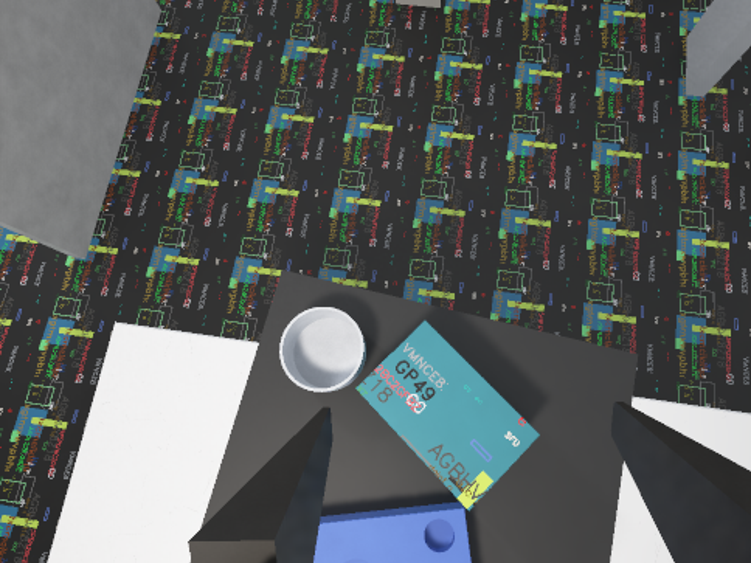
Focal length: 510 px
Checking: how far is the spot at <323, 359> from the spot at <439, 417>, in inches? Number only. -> 6
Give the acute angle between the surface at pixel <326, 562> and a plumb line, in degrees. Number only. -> 90
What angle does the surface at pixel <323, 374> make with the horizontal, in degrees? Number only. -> 0
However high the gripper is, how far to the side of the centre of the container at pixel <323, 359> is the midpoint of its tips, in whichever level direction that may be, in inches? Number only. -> 5
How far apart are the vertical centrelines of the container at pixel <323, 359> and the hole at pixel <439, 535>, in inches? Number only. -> 8
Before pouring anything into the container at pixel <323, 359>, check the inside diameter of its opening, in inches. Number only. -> 3
